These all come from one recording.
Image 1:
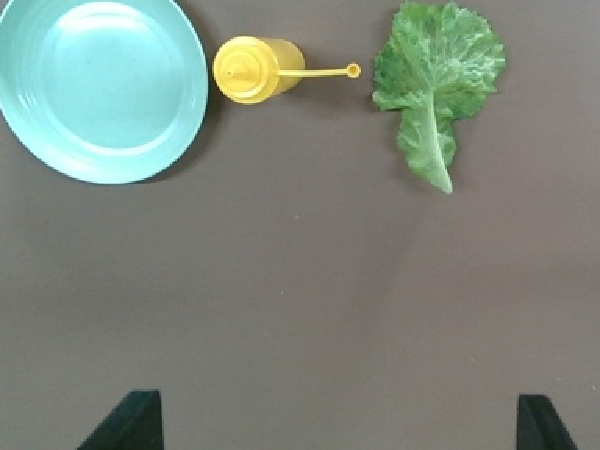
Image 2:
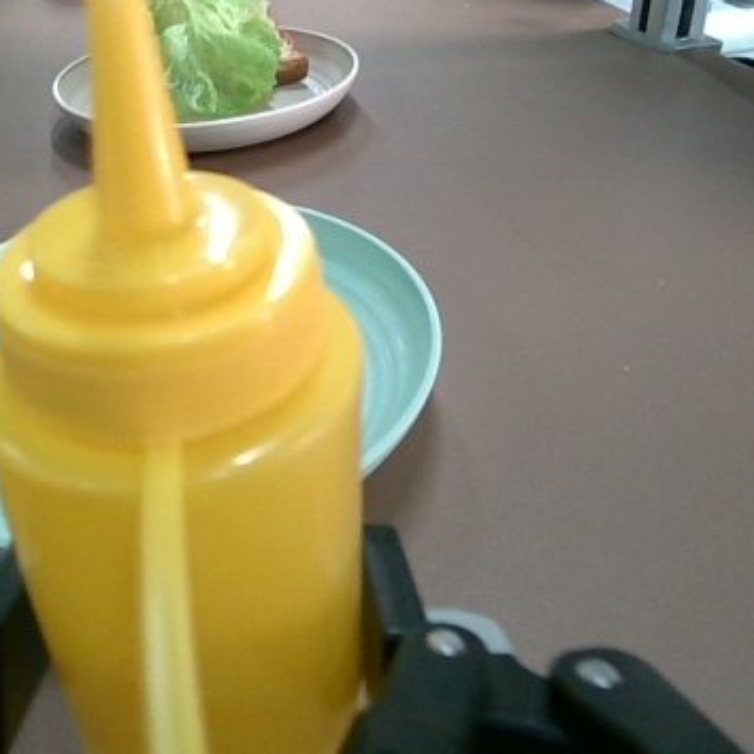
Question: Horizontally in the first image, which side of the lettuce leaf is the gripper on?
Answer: left

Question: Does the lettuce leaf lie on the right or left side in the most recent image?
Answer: left

